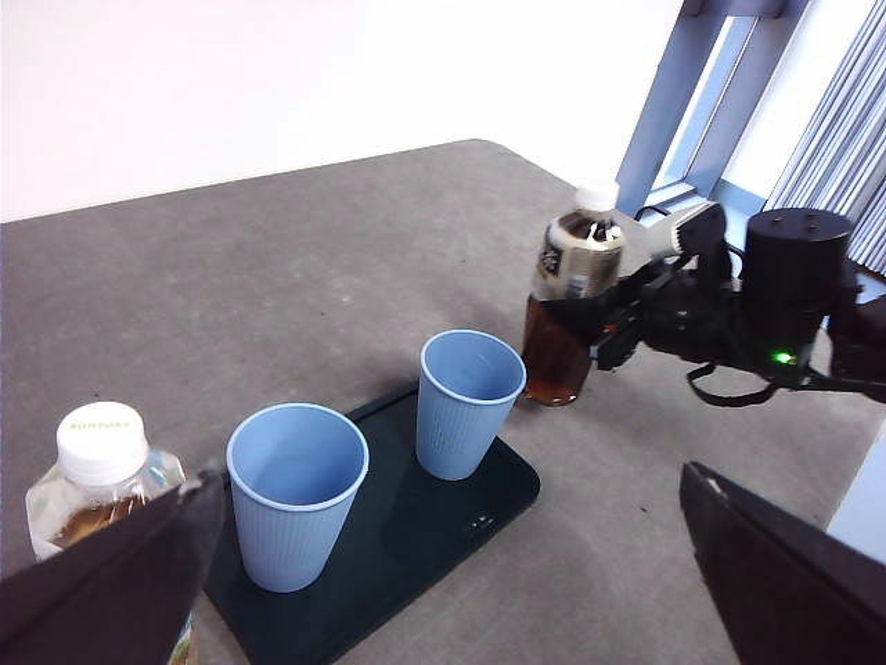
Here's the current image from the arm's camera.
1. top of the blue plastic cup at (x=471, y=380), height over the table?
Its top is 110 mm up.
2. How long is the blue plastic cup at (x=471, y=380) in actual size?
I'd guess 122 mm.
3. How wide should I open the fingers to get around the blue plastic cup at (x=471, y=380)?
Just about 72 mm.
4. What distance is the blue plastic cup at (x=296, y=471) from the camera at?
Approximately 430 mm.
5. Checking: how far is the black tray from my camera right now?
That's 489 mm.
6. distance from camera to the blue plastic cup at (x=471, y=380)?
I'd say 534 mm.
